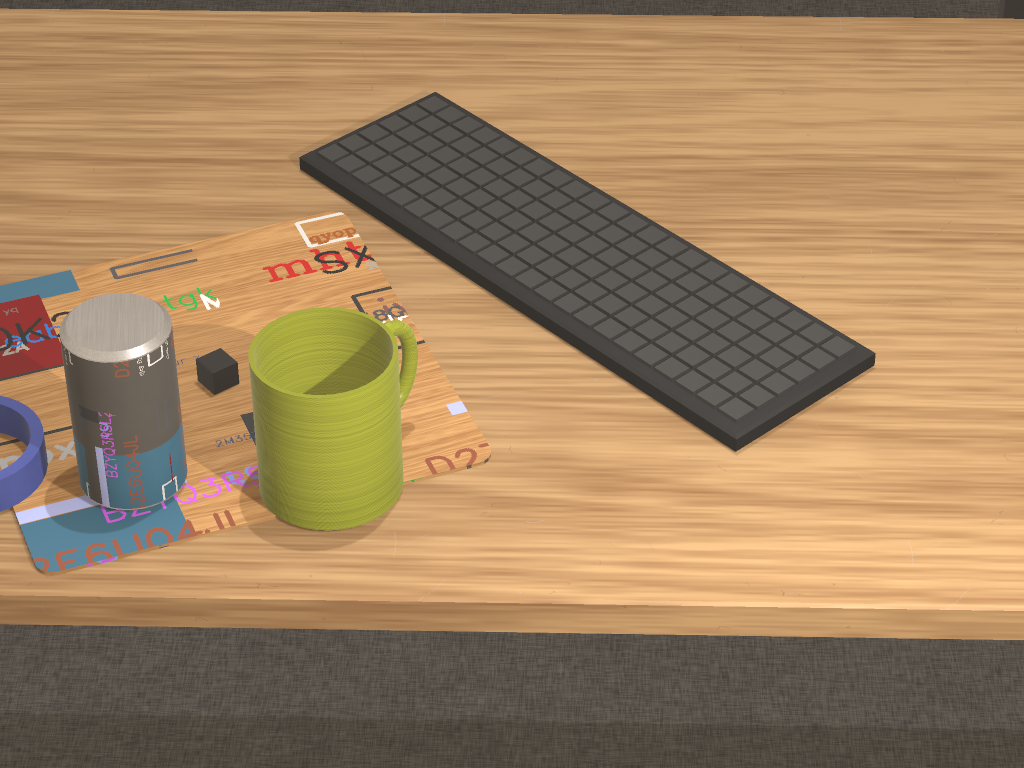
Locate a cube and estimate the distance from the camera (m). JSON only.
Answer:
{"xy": [217, 371], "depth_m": 1.701}

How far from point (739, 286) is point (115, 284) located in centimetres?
42.2

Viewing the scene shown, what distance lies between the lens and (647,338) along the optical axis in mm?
1734

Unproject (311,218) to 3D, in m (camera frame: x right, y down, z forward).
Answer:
(-0.141, -0.116, 1.867)

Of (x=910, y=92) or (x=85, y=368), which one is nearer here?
(x=85, y=368)

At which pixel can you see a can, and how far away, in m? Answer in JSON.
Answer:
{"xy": [124, 400], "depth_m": 1.565}

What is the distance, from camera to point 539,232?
5.995 ft

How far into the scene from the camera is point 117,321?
1.570 meters

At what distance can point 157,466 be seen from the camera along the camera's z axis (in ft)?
5.263

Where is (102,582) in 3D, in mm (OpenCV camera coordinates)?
(-242, 117, 1576)

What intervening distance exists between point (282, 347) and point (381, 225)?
0.881 feet

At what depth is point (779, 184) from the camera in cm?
190.2

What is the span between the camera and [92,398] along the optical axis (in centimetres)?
156.7

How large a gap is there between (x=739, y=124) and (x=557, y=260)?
0.239 m

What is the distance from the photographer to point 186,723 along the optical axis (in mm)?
2799

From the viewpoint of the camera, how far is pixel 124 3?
3.976m

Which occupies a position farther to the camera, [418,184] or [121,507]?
[418,184]

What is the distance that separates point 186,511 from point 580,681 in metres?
1.276
